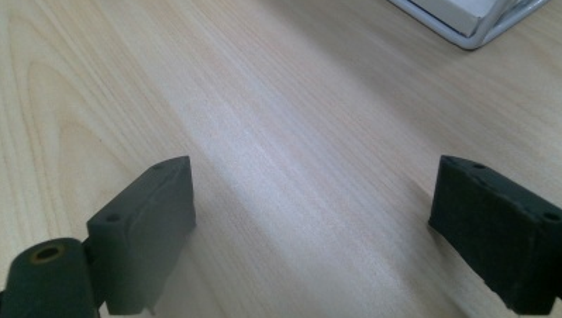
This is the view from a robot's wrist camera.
Can you tell if the spot at x=507, y=56 is more than 400 mm away from the camera? Yes or no?
=> No.
Roughly how far is the spot at x=426, y=154 from the spot at x=507, y=56 in the actual scene?
=> 96 mm.
Would you say the spot at x=426, y=154 lies more than 100 mm from where the camera is? Yes or no?
=> Yes.
Which one is more distant from the lens: the spot at x=286, y=33 or the spot at x=24, y=224?
=> The spot at x=286, y=33.
Find the distance between the spot at x=288, y=79 and the camera.
=> 176 mm.
Estimate how far from the lens the spot at x=235, y=65 is.
=> 181 mm.
